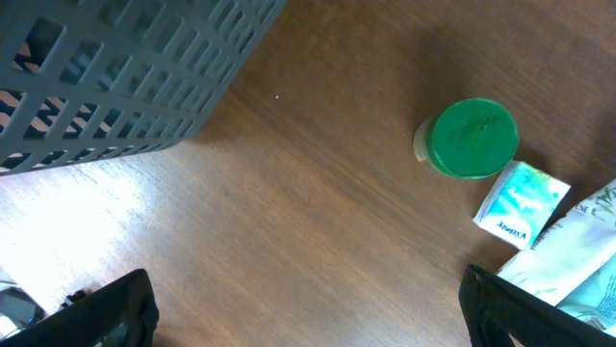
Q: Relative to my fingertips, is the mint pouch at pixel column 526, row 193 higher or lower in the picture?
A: Higher.
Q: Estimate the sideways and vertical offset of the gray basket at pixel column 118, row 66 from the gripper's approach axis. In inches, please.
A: 4.5 in left / 1.9 in up.
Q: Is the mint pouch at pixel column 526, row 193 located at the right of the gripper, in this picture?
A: Yep.
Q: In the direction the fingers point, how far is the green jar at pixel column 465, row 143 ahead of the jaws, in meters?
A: 0.167 m.
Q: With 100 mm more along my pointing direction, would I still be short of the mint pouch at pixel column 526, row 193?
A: Yep.
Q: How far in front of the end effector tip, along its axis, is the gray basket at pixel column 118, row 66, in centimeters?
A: 12.3 cm.
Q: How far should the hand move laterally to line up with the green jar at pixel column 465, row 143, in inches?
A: 5.0 in right.
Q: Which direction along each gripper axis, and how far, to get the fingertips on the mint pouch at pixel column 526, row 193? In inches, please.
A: 8.2 in right / 2.9 in down / 7.4 in forward.
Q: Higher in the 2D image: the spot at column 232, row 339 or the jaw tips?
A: The jaw tips.
